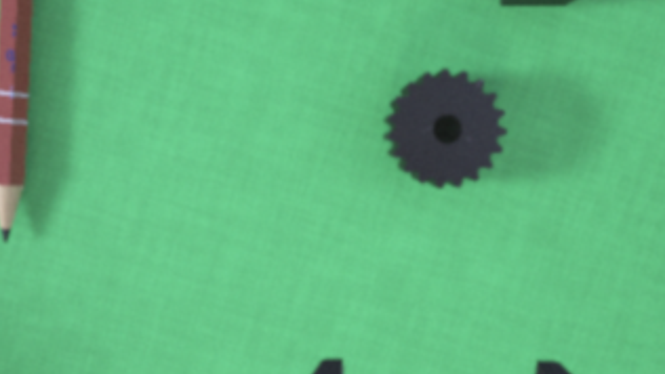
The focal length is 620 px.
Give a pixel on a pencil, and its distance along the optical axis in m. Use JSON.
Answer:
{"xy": [15, 17], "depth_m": 0.198}

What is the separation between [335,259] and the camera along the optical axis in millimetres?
210

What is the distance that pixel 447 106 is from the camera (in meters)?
0.18

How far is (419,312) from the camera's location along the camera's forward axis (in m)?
0.21

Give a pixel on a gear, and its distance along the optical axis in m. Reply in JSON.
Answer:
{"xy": [468, 129], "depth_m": 0.182}

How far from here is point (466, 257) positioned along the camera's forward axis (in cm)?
20.9

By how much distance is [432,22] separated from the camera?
0.20 metres

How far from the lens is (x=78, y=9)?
0.21 m

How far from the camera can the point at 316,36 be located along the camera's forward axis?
20.5cm
